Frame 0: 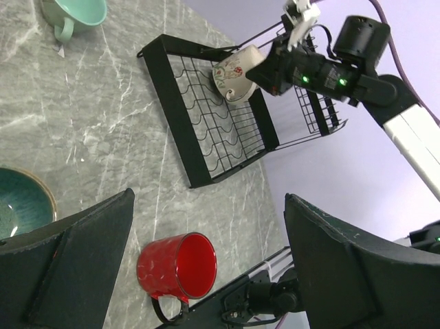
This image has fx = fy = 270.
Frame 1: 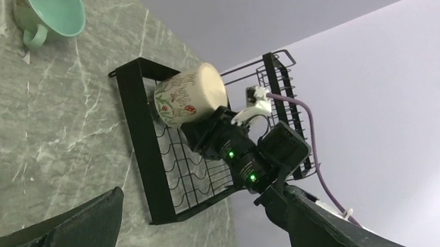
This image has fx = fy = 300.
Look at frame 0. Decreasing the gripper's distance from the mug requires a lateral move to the left.
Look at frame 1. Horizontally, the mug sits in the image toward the left.
